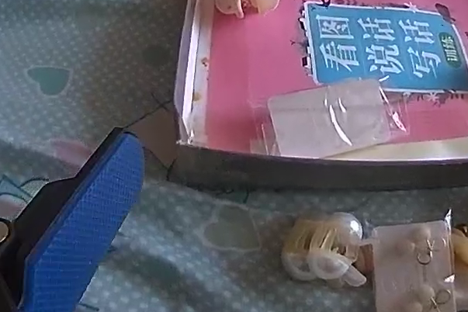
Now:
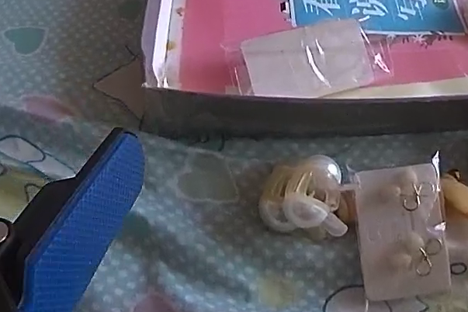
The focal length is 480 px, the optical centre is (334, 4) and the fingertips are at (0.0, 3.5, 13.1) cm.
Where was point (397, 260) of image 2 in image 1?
[410, 308]
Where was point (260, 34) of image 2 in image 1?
[285, 91]
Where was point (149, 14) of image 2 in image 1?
[180, 69]
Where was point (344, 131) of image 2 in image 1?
[363, 186]
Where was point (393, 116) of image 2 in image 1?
[409, 173]
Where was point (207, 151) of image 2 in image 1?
[233, 203]
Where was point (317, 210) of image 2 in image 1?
[339, 264]
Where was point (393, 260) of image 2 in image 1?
[406, 308]
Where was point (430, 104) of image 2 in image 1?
[444, 165]
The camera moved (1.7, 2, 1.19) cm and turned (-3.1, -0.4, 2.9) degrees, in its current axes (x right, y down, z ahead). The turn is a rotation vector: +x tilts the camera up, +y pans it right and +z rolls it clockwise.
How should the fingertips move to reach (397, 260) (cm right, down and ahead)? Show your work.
In image 1: (410, 308)
Lens distortion: too large to triangulate
Depth by eye ≈ 19.2 cm
Right of the camera ≈ 2.8 cm
Down from the camera ≈ 11.5 cm
Offset = (right, down, depth) - fingertips = (2.8, 11.5, 19.2) - (0.0, 3.5, 13.1) = (2.8, 8.0, 6.1) cm
Would the fingertips close on that exact spot? no
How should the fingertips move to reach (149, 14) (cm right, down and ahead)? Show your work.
In image 1: (180, 69)
Lens distortion: too large to triangulate
Depth by eye ≈ 23.4 cm
Right of the camera ≈ -9.5 cm
Down from the camera ≈ 0.5 cm
Offset = (right, down, depth) - fingertips = (-9.5, 0.5, 23.4) - (0.0, 3.5, 13.1) = (-9.5, -3.0, 10.3) cm
Would the fingertips close on that exact spot? no
